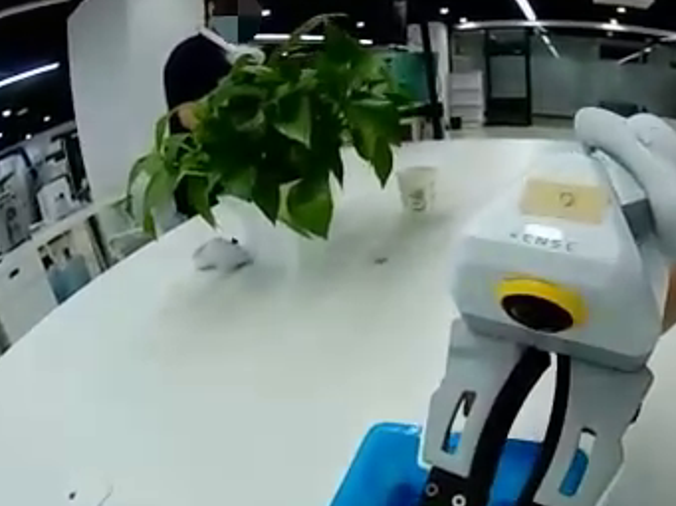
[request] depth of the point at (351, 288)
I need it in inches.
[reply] 20.2 inches
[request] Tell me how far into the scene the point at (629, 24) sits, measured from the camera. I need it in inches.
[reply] 174.8 inches
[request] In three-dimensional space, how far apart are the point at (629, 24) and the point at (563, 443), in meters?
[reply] 6.820 meters
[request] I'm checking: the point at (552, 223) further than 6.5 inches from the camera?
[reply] No
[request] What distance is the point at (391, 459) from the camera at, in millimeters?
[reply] 220 millimeters
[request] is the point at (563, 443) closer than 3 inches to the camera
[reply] No
